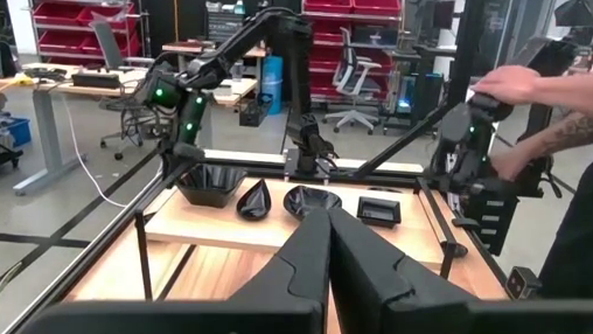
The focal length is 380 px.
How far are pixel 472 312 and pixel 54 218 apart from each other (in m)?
2.760

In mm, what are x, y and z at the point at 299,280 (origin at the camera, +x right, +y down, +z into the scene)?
(0, 19, 65)

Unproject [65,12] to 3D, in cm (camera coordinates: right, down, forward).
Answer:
(-267.7, -179.6, 432.4)

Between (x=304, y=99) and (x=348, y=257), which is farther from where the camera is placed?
(x=304, y=99)

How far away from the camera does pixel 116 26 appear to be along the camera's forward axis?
4.287 metres

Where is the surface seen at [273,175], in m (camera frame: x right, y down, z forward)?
(-0.062, 0.024, 1.036)

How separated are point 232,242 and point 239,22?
14.460 feet

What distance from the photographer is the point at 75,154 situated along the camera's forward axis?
3.102 metres

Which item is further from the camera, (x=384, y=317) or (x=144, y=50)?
(x=144, y=50)

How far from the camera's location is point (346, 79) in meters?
4.157

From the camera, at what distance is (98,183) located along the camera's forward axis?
9.066 ft

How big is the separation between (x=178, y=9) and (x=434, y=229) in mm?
4746

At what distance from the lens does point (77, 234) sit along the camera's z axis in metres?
2.185

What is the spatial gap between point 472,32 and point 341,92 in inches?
132.90

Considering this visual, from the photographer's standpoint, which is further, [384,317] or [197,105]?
[197,105]

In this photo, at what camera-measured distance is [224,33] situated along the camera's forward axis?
14.747 ft

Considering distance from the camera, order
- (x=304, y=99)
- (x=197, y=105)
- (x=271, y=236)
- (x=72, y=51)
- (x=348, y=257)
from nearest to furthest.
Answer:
(x=348, y=257) → (x=271, y=236) → (x=197, y=105) → (x=304, y=99) → (x=72, y=51)

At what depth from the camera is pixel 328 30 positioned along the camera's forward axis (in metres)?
4.104

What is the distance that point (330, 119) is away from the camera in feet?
14.608

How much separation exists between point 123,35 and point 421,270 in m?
4.983

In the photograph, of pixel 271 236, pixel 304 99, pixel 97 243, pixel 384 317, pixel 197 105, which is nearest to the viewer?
pixel 384 317

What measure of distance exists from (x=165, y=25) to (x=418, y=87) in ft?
10.127

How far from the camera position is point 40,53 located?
173.40 inches
